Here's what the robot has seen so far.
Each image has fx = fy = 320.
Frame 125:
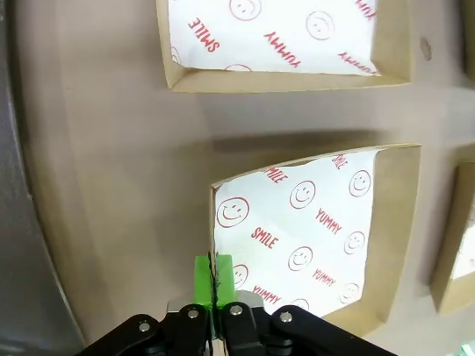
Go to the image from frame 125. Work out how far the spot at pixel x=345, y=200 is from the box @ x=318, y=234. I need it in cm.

2.6 centimeters

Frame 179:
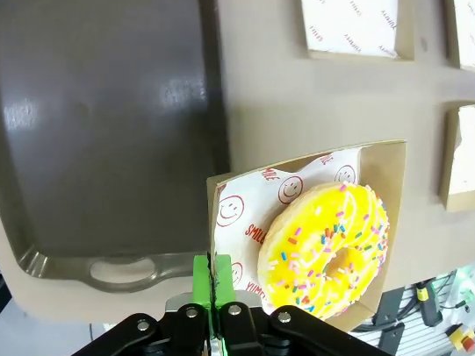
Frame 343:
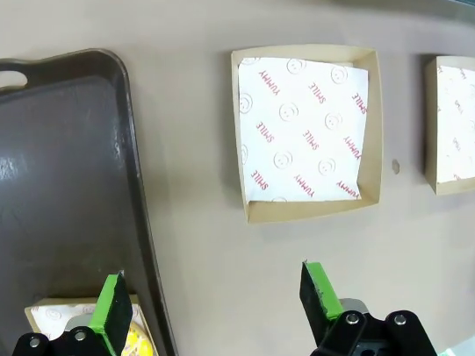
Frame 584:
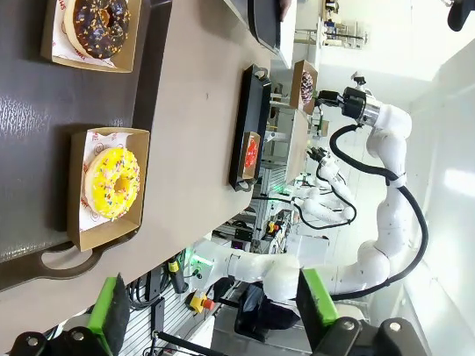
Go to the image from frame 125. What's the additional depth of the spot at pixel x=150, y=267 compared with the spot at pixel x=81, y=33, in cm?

5.1 centimeters

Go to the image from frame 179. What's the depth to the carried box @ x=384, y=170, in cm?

17.9 centimeters

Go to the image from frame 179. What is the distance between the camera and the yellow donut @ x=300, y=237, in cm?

15.7 centimeters

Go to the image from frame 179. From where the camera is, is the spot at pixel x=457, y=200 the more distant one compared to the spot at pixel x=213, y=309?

yes

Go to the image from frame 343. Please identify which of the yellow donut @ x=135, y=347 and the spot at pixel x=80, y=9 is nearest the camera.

the spot at pixel x=80, y=9

